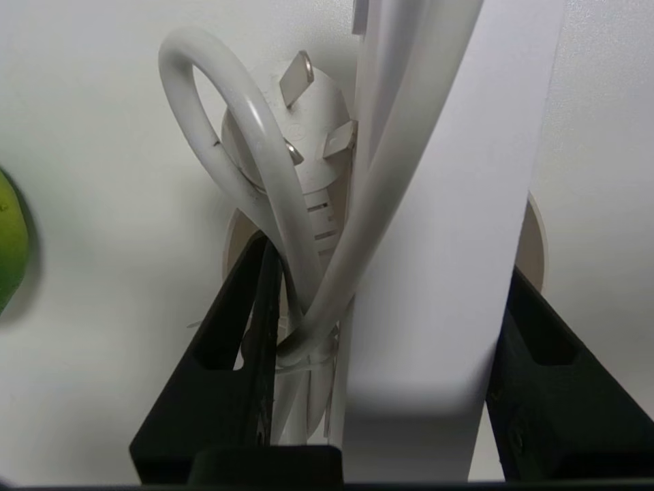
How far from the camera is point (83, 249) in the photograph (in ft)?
0.746

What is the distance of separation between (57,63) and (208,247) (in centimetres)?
10.8

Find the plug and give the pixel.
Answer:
(314, 136)

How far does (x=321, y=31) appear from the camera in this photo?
18.9cm

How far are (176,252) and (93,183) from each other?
0.171 feet

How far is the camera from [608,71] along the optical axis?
0.616ft

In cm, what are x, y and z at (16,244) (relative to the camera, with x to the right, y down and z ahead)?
(-14.1, -0.1, 19.9)

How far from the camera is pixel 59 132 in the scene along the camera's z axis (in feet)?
0.688

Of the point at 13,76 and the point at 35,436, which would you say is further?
the point at 35,436

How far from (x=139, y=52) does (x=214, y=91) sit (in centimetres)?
3.7

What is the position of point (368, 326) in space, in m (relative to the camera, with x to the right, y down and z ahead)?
(0.008, 0.016, 0.086)

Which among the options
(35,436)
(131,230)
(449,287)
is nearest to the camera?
(449,287)

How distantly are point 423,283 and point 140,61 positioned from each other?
178 millimetres

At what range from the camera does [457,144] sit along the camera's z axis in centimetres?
7.4

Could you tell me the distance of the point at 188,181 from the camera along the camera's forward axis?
8.42 inches

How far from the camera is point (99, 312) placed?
238 millimetres

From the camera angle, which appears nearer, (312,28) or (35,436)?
(312,28)

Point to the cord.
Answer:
(238,136)

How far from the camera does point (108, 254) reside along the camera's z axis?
8.93 inches
